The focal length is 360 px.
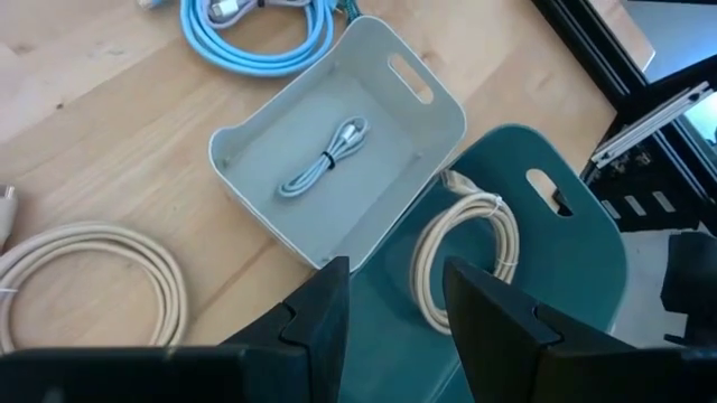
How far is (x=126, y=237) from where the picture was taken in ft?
0.897

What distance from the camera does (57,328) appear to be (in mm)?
258

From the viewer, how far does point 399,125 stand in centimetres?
38.5

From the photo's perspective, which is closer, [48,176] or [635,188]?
[48,176]

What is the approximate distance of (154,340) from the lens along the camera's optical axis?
0.274m

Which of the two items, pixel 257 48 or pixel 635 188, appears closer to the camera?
pixel 257 48

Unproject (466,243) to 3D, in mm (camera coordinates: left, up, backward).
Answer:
(-117, -42, -403)

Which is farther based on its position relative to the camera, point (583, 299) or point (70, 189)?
point (583, 299)

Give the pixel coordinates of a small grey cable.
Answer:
[325, 157]

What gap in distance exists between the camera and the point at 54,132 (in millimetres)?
279

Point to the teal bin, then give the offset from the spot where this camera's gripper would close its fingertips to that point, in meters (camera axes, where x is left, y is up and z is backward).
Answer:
[583, 241], offset (-0.200, -0.015, -0.232)

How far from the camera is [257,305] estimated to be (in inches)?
12.36

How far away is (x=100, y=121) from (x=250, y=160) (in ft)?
0.396

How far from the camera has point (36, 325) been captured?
0.254 meters

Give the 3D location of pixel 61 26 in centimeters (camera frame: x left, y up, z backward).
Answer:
(24.5, 14.6, -29.3)

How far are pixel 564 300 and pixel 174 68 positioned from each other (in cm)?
42.5

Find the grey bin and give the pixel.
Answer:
[443,84]

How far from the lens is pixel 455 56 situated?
453 mm

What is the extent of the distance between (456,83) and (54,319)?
452mm

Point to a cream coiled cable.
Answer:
(465, 241)

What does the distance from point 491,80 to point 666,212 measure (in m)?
0.414
